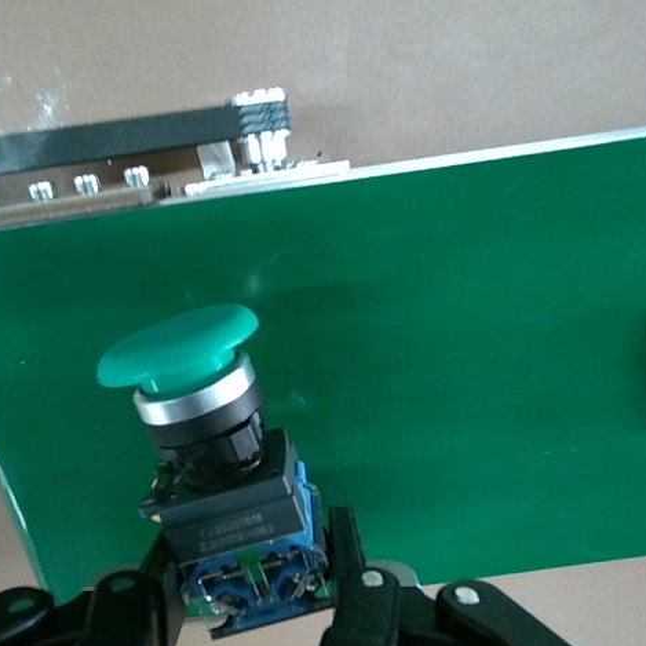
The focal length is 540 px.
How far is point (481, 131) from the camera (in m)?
0.21
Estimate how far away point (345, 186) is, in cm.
14.8
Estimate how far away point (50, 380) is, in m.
0.17
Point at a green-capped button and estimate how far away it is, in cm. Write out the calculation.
Position in the image: (174, 357)
Edge pixels: (104, 385), (257, 324)
Size in the image = sqrt((257 - 104)^2 + (385 - 324)^2) = 165 px
Actual size ≈ 3.8 cm
Depth = focal length * actual size / size in the image = 540 * 3.8 / 165 = 12.4 cm
